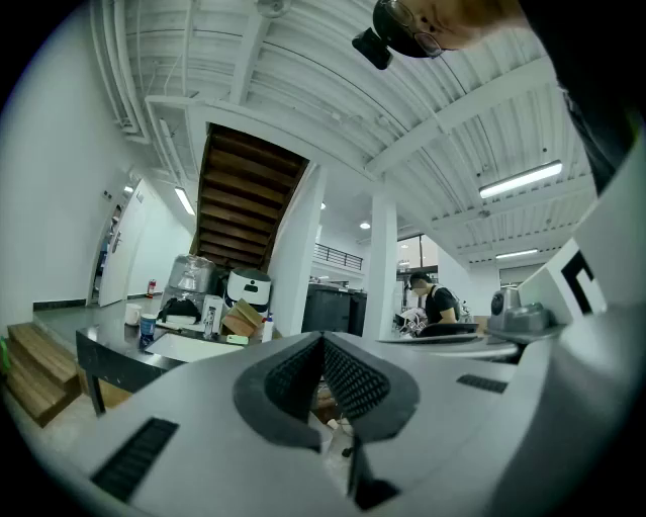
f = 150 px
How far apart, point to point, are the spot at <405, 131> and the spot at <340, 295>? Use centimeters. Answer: 195.2 centimeters
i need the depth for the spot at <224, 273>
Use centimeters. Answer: 236.4 centimeters
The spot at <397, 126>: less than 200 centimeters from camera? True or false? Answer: true
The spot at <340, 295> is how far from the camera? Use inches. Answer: 65.4 inches
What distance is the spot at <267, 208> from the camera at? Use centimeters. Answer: 215.3 centimeters
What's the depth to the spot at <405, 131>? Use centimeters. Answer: 122.4 centimeters
